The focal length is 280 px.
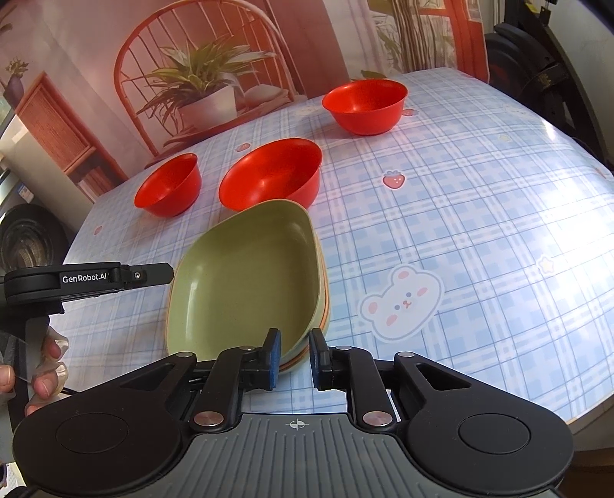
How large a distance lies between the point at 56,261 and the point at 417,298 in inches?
63.65

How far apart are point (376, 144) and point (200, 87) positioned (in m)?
0.467

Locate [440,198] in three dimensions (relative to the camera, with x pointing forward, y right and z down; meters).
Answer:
(0.256, 0.146, -0.070)

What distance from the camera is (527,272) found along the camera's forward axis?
0.183 metres

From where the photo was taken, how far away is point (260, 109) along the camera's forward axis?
0.618 metres

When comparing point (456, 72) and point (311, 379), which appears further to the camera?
point (456, 72)

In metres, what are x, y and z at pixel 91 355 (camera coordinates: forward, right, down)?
(0.310, -0.278, 0.120)

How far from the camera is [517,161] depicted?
242 mm

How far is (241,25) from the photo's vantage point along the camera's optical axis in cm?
43.8

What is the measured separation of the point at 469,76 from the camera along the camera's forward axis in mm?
391

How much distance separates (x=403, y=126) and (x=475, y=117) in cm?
11.4

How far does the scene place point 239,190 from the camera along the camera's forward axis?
1.065 ft

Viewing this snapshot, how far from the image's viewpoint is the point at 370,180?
0.996 ft

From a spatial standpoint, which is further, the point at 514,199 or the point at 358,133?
the point at 358,133

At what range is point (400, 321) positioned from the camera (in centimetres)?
20.8

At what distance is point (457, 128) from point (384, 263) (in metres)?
0.238

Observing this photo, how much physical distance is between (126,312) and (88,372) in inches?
4.13

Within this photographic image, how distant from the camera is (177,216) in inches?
15.91

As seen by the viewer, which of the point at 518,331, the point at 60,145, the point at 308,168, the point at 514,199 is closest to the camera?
the point at 518,331

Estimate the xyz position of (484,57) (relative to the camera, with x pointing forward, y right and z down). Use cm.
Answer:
(45.7, 48.5, -53.8)

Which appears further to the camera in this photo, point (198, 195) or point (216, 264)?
point (198, 195)

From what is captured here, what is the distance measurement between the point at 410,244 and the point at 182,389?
0.224 metres

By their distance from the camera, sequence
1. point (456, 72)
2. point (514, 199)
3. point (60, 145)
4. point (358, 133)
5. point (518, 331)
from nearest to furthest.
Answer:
point (518, 331) < point (514, 199) < point (358, 133) < point (456, 72) < point (60, 145)
